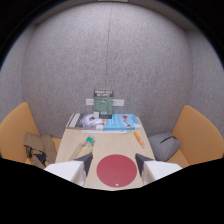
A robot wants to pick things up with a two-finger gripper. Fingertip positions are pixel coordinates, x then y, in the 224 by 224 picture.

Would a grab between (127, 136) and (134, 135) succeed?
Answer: No

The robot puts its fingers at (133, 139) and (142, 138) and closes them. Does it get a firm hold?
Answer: Yes

